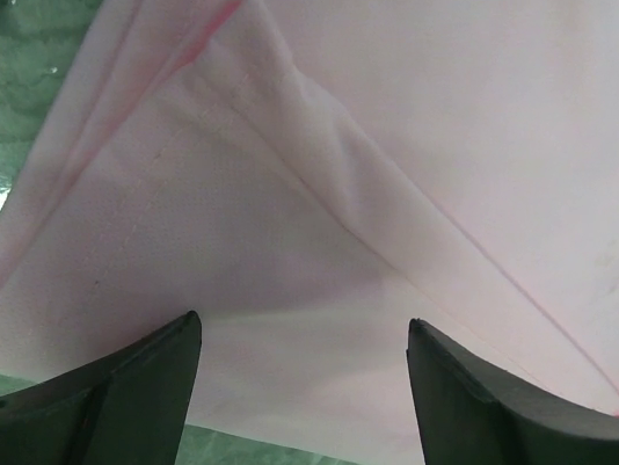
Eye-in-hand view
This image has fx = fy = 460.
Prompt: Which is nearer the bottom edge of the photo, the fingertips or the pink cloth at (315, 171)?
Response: the fingertips

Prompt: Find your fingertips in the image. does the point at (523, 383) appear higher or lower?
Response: lower

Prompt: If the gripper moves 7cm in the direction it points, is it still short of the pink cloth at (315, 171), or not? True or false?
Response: false

